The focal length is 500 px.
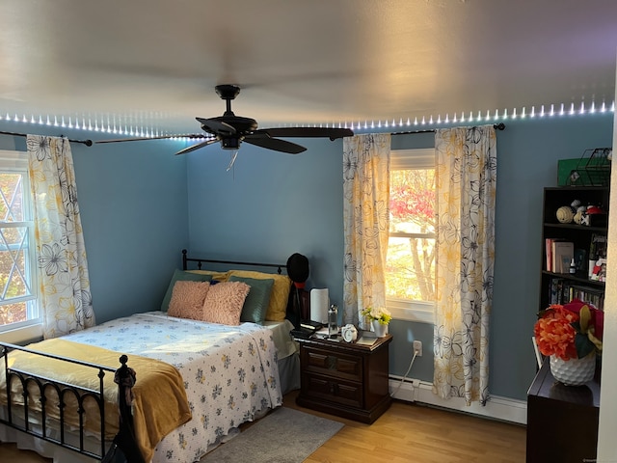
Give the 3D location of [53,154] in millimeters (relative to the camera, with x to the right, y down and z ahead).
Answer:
(-1961, -589, 3824)

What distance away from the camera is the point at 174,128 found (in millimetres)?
4129

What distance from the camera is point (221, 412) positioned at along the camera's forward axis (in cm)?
348

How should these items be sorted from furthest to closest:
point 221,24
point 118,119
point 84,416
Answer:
point 118,119 → point 84,416 → point 221,24

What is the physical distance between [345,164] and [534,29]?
252 centimetres

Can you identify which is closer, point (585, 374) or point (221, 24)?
point (221, 24)

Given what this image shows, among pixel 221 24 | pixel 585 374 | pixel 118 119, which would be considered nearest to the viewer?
pixel 221 24

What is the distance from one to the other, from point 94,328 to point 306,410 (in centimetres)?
182

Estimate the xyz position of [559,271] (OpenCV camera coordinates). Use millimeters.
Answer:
(1613, 257, 3193)

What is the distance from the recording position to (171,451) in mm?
3014

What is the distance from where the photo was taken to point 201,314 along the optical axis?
4293 millimetres

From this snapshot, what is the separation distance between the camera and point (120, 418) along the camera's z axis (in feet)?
8.73

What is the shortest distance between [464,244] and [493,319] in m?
0.62

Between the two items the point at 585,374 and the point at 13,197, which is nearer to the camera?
the point at 585,374

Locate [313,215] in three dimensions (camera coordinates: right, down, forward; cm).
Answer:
(5, -14, 445)

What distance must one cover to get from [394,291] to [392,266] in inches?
8.4

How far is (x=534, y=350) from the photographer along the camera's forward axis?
362 cm

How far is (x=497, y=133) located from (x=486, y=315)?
4.39 ft

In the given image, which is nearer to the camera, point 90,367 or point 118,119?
point 90,367

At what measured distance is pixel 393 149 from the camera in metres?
4.04

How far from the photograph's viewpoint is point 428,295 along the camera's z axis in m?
4.05

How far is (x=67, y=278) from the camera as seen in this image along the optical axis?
12.9 ft

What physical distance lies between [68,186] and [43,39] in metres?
2.38
